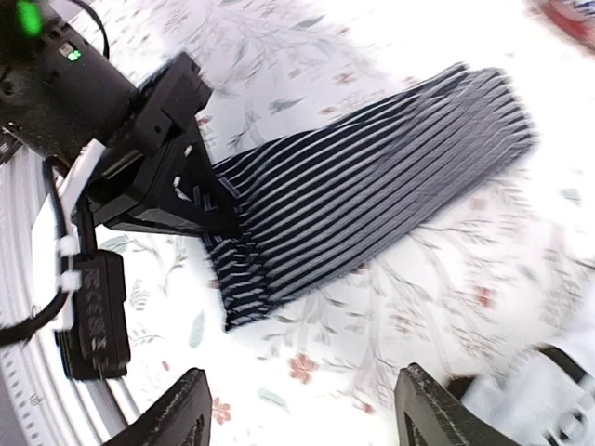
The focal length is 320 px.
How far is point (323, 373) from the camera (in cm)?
17.6
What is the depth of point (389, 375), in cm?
16.9
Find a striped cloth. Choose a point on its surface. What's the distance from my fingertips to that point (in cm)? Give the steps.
Where the fingertips would meet: pixel (303, 382), depth ≈ 9.3 cm
Striped cloth: pixel (327, 195), depth ≈ 20.2 cm
Forward = object depth - fingertip depth = 20.2 - 9.3 = 10.9 cm
Right of the fingertips ≈ 1.7 cm
Down from the fingertips ≈ -6.8 cm
Distance = sqrt(forward^2 + right^2 + down^2) = sqrt(10.9^2 + 1.7^2 + (-6.8)^2) = 13.0 cm
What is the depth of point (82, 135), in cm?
10.8
